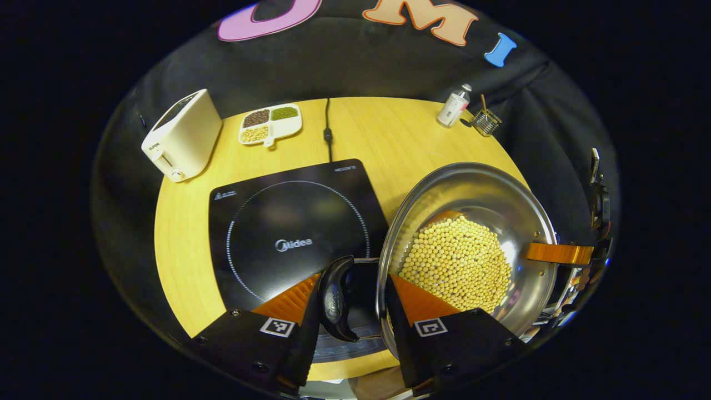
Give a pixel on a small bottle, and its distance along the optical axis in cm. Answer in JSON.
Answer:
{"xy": [453, 105], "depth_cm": 39.1}

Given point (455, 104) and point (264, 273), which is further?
point (455, 104)

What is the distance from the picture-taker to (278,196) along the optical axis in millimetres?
234

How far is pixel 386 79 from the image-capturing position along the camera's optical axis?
0.43 metres

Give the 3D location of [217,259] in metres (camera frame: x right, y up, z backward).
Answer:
(-0.189, -0.087, -0.177)

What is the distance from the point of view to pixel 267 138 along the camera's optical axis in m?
0.34

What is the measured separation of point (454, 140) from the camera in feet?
1.48

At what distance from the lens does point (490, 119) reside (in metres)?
0.45

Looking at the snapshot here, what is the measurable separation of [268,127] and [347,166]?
0.835ft

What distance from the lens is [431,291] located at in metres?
0.15

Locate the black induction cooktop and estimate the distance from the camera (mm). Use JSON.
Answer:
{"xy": [289, 221], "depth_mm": 220}

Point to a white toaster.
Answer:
[180,136]

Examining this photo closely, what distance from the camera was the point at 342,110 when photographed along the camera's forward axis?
1.457 ft

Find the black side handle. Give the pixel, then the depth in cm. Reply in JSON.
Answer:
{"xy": [336, 300], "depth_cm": 10.2}

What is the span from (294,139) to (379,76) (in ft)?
1.18

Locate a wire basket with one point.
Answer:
[486, 121]

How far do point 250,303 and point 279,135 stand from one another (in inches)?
14.47

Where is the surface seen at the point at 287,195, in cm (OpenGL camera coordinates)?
(-9.6, 1.1, -23.7)

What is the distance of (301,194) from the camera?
9.52 inches

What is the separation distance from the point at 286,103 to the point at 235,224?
1.501 feet

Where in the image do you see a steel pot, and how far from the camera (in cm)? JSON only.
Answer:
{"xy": [472, 188], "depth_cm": 17.5}

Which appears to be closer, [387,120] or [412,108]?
[387,120]

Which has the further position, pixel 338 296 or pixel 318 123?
pixel 318 123
